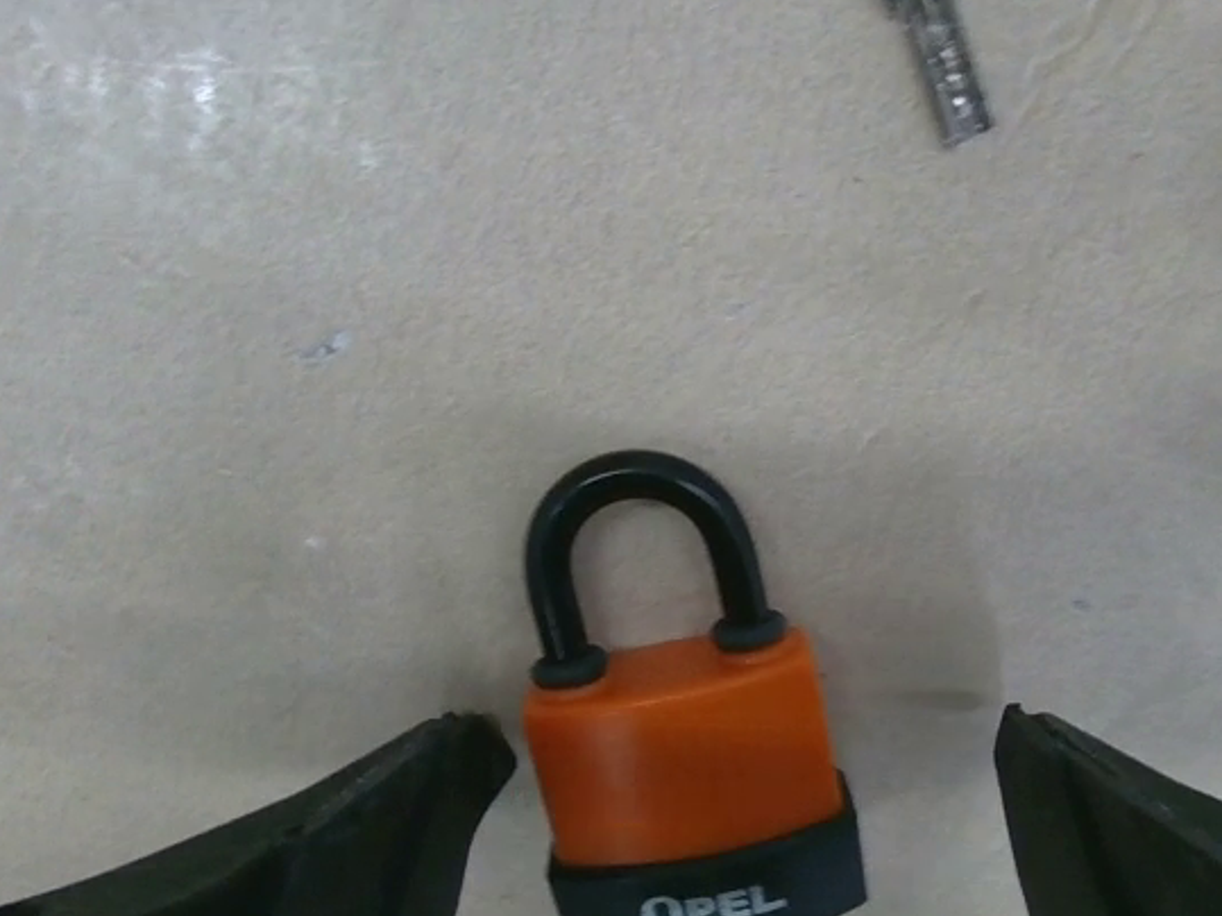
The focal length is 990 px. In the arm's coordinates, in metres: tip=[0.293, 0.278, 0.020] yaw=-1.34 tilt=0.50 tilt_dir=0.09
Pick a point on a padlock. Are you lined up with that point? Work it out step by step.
Padlock: pixel (706, 860)
Where the gripper would land: (742, 720)
Error right in the picture ≈ -0.006 m
Error up in the picture ≈ -0.014 m
Picture right, in the arm's axes = (cos(yaw), sin(yaw)) = (cos(-1.34), sin(-1.34)) = (0.229, -0.973)
Picture up, in the arm's axes = (-sin(yaw), cos(yaw)) = (0.973, 0.229)
Move = error right · picture right + error up · picture up = -0.006 · (0.229, -0.973) + (-0.014) · (0.973, 0.229) = (-0.015, 0.003) m
Target = tip + move = (0.293, 0.278) + (-0.015, 0.003) = (0.278, 0.281) m
Length of the move = √((-0.015)² + 0.003²) = 0.015 m
Lined up (within 0.02 m)? 0.015 < 0.02, so yes
